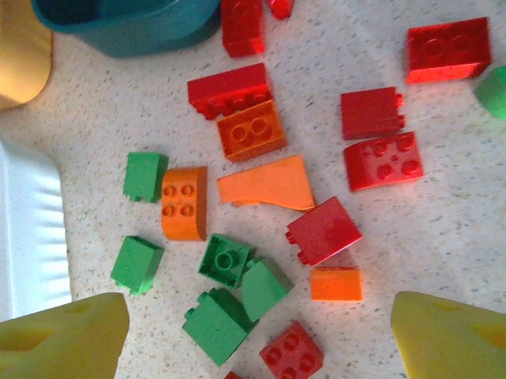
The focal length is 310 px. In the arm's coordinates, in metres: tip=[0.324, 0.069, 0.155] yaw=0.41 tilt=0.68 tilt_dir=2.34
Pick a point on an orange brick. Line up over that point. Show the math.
Orange brick: at (336, 283)
Going straight down, the gripper lands at: (310, 270)
Gap right in the picture: about 0.019 m
Gap up in the picture: about -0.006 m
Picture right, in the arm's axes = (cos(yaw), sin(yaw)) = (cos(0.41), sin(0.41)) = (0.917, 0.399)
Picture up, in the arm's axes = (-sin(yaw), cos(yaw)) = (-0.399, 0.917)
Move = gap right * picture right + gap up * picture up = 0.019 * (0.917, 0.399) + (-0.006) * (-0.399, 0.917) = (0.020, 0.002) m
Target = tip + move = (0.324, 0.069) + (0.020, 0.002) = (0.344, 0.071) m
Length of the move = sqrt(0.020^2 + 0.002^2) = 0.02010 m
Lined up before the move (within 0.02 m)? 0.02010 >= 0.02, so no
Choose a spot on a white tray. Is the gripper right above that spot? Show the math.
White tray: at (34, 264)
Going straight down, the gripper lands at: (310, 270)
Gap right in the picture: about -0.217 m
Gap up in the picture: about 0.004 m
Picture right, in the arm's axes = (cos(yaw), sin(yaw)) = (cos(0.41), sin(0.41)) = (0.917, 0.399)
Picture up, in the arm's axes = (-sin(yaw), cos(yaw)) = (-0.399, 0.917)
Move = gap right * picture right + gap up * picture up = -0.217 * (0.917, 0.399) + 0.004 * (-0.399, 0.917) = (-0.201, -0.083) m
Target = tip + move = (0.324, 0.069) + (-0.201, -0.083) = (0.123, -0.014) m
Length of the move = sqrt((-0.201)^2 + (-0.083)^2) = 0.217 m
Lined up (within 0.02 m)? 0.217 >= 0.02, so no
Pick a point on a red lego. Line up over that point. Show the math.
Red lego: at (452, 50)
Going straight down, the gripper lands at: (310, 270)
Gap right in the picture: about 0.100 m
Gap up in the picture: about 0.143 m
Picture right, in the arm's axes = (cos(yaw), sin(yaw)) = (cos(0.41), sin(0.41)) = (0.917, 0.399)
Picture up, in the arm's axes = (-sin(yaw), cos(yaw)) = (-0.399, 0.917)
Move = gap right * picture right + gap up * picture up = 0.100 * (0.917, 0.399) + 0.143 * (-0.399, 0.917) = (0.035, 0.171) m
Target = tip + move = (0.324, 0.069) + (0.035, 0.171) = (0.359, 0.240) m
Length of the move = sqrt(0.035^2 + 0.171^2) = 0.175 m
Lined up before the move (within 0.02 m)? 0.175 >= 0.02, so no
